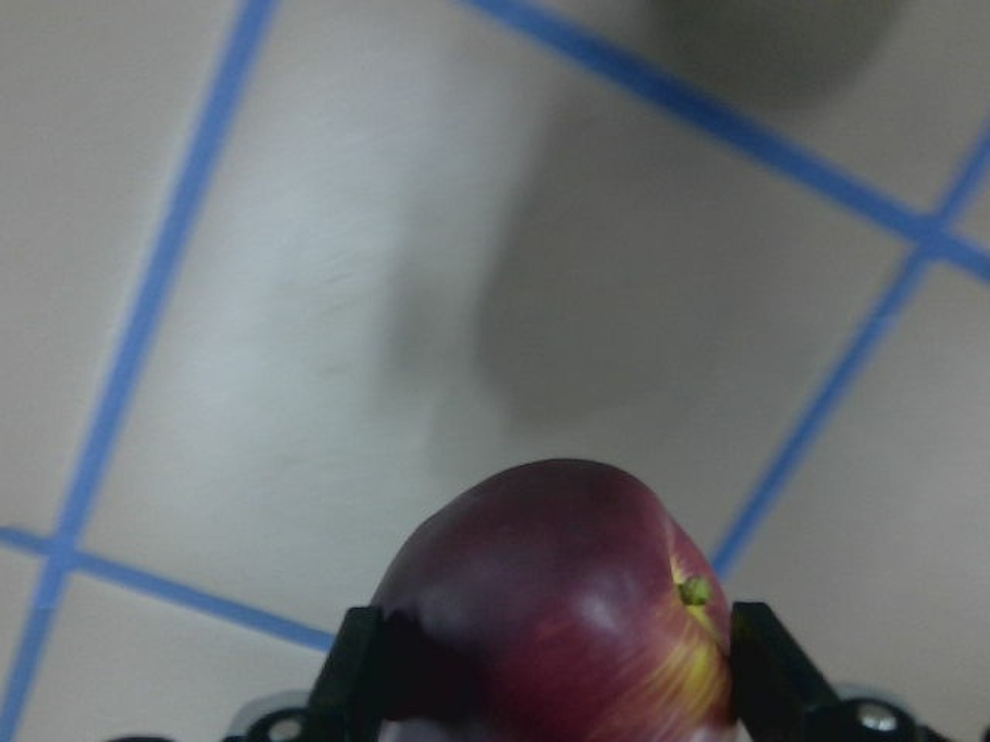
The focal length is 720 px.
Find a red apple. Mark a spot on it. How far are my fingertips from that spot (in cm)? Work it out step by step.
Where the fingertips would meet: pixel (554, 630), depth ≈ 16.0 cm
Red apple: pixel (559, 614), depth ≈ 13.4 cm
Forward = object depth - fingertip depth = 13.4 - 16.0 = -2.6 cm
Right of the fingertips ≈ -0.1 cm
Down from the fingertips ≈ -1.3 cm
Distance = sqrt(forward^2 + right^2 + down^2) = sqrt((-2.6)^2 + (-0.1)^2 + (-1.3)^2) = 2.9 cm
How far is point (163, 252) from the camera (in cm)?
24.0
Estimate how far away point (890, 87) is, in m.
0.23
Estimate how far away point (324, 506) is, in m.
0.27
